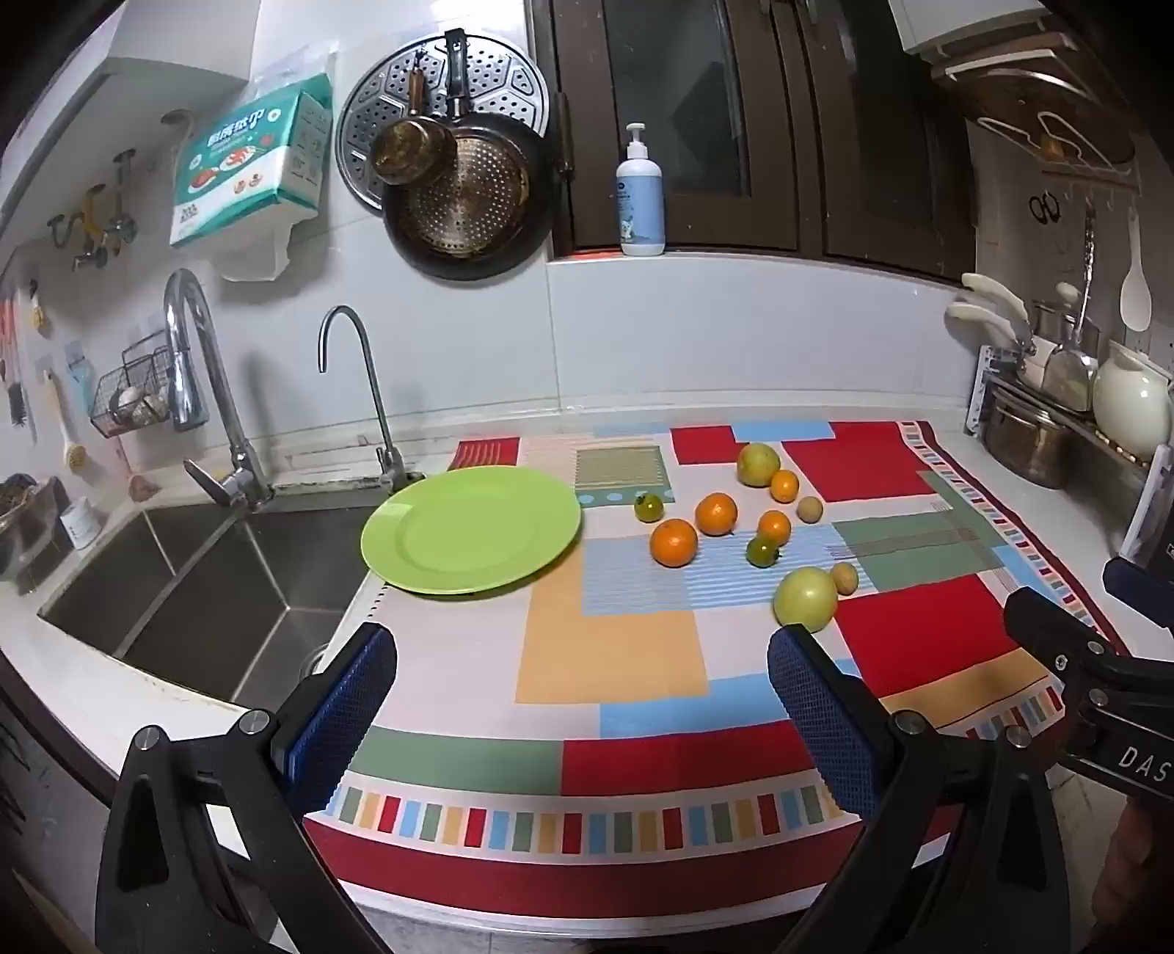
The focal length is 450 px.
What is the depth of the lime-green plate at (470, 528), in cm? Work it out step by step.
Real span ≈ 22.1 cm
Edge pixels: (362, 553), (580, 506)
Span in pixels = sqrt((580 - 362)^2 + (553 - 506)^2) = 223 px
Distance from the camera = focal length * real span / span in pixels = 450 * 22.1 / 223 = 44.6 cm
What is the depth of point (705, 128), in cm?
47.4
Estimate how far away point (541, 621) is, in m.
0.342
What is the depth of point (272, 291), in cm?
52.0
